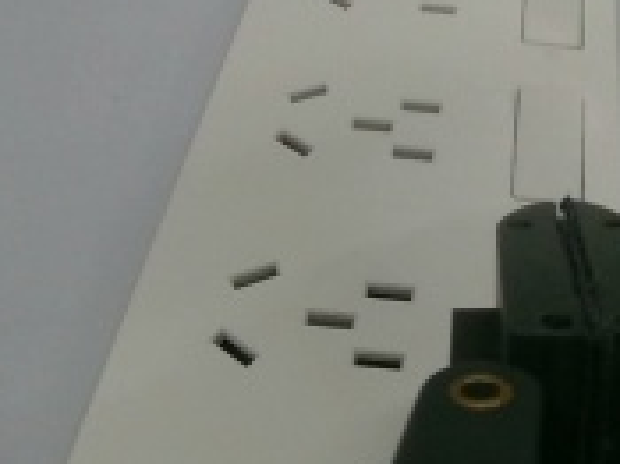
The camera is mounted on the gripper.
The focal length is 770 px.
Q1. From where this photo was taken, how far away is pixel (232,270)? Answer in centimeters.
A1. 14.0 cm

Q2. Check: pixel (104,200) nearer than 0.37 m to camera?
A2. Yes

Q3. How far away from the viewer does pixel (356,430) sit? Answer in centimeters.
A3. 11.9 cm

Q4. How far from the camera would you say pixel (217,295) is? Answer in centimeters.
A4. 13.7 cm

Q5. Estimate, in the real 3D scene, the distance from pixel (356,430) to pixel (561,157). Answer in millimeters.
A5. 67 mm

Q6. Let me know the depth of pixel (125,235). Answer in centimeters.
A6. 17.6 cm

